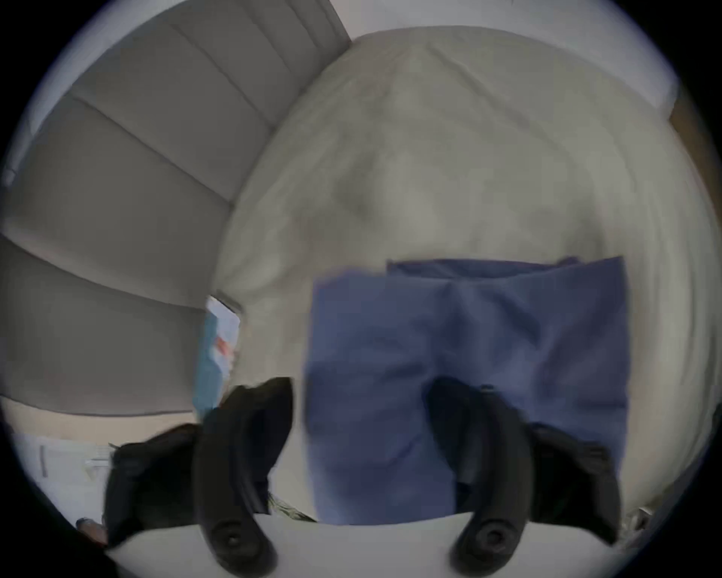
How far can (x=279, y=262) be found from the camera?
8.77 inches

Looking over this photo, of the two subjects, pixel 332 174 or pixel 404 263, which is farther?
pixel 332 174

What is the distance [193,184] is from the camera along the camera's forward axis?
199 mm

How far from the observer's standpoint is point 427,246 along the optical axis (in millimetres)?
167

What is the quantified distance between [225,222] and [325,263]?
0.189 meters

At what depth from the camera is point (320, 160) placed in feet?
0.784

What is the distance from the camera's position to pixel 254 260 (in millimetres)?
241

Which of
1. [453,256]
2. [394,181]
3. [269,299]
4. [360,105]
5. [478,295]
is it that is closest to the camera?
[478,295]

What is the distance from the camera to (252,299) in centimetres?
22.8

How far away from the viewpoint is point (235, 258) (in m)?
0.261

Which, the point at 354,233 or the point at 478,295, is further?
the point at 354,233

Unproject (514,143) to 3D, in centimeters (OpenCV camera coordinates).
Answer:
(16.1, -15.3, 15.1)

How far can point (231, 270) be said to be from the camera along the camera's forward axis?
0.850 feet

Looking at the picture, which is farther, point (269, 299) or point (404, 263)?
point (269, 299)

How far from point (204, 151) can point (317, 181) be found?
17.2 cm

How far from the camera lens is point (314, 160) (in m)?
0.244

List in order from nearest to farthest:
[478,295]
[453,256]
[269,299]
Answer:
[478,295] < [453,256] < [269,299]

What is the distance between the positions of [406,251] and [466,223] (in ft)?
0.185

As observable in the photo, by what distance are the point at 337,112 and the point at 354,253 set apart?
256 mm

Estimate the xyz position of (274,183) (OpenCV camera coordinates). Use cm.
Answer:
(-12.4, -15.2, 26.5)

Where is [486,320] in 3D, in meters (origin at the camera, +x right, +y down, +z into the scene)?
(0.084, 0.020, 0.128)

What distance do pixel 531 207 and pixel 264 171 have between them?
35.7 centimetres

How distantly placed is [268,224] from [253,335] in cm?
13.7
